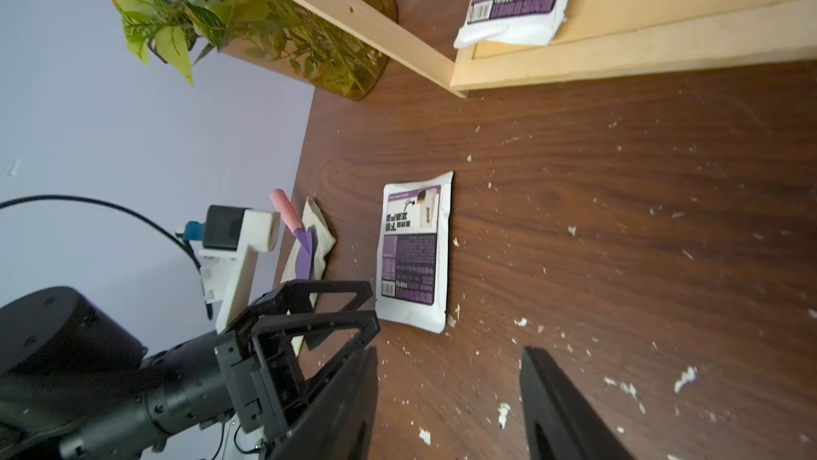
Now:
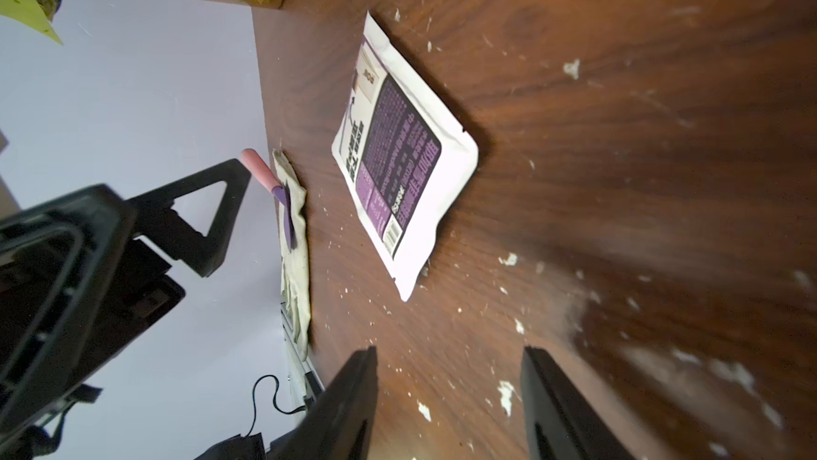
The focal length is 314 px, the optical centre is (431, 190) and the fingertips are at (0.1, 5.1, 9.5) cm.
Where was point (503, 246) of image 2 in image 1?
[518, 313]
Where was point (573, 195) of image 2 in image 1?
[564, 291]
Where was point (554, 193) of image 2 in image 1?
[554, 288]
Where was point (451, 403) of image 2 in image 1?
[454, 425]
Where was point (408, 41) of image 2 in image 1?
[473, 175]
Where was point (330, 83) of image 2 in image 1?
[393, 172]
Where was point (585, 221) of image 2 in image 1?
[568, 306]
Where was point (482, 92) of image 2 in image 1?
[520, 223]
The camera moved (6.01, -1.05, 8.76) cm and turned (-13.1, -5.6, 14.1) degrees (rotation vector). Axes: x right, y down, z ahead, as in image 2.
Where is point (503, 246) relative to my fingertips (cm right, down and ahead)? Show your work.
In image 1: (518, 313)
Lens distortion: small
Without the rotation = (518, 313) rotated by (13.1, 5.6, -14.1) degrees = (565, 212)
Disparity in x = 565 − 503 = 62 px
Pixels from centre = 565 − 431 = 134 px
Depth = (focal length × move right − pixels from centre × move ahead) ÷ disparity = (314 × 6.01 − 134 × 8.76) ÷ 62 = (1887.14 − 1173.84) ÷ 62 = 713.3 ÷ 62 = 11.5 cm
Right of the camera ≈ 2.6 cm
Down from the camera ≈ 1.9 cm
Offset = (right, down, depth) − fingertips = (2.6, 1.9, 11.5) − (0.1, 5.1, 9.5) = (2.5, -3.2, 2.0) cm
If I closed now, would that point be between the fingertips? no
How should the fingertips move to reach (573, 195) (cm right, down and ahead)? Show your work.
In image 1: (564, 291)
Lens distortion: small
Without the rotation = (564, 291) rotated by (13.1, 5.6, -14.1) degrees = (609, 181)
Disparity in x = 609 − 573 = 36 px
Pixels from centre = 609 − 431 = 178 px
Depth = (focal length × move right − pixels from centre × move ahead) ÷ disparity = (314 × 6.01 − 178 × 8.76) ÷ 36 = (1887.14 − 1559.28) ÷ 36 = 327.86 ÷ 36 = 9.1 cm
Right of the camera = (x − centre x) × depth ÷ focal length = (573 − 431) × 9.1 ÷ 314 = 4.1 cm
Down from the camera = (y − centre y) × depth ÷ focal length = (195 − 190) × 9.1 ÷ 314 = 0.1 cm
Offset = (right, down, depth) − fingertips = (4.1, 0.1, 9.1) − (0.1, 5.1, 9.5) = (4.0, -5.0, -0.4) cm
If I closed now, would that point be between the fingertips? no
